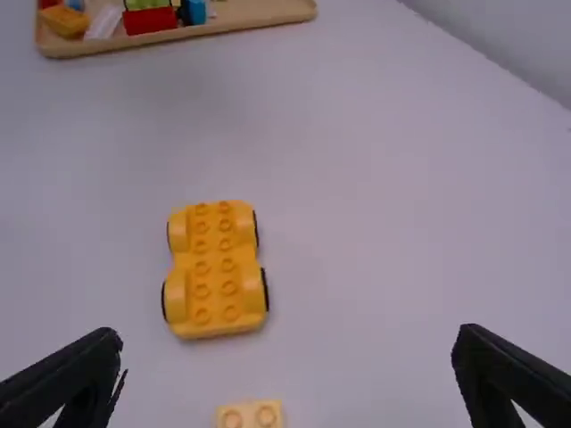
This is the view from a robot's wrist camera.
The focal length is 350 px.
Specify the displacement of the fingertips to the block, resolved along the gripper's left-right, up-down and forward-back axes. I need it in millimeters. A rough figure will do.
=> 18 mm left, then 88 mm down, then 40 mm forward
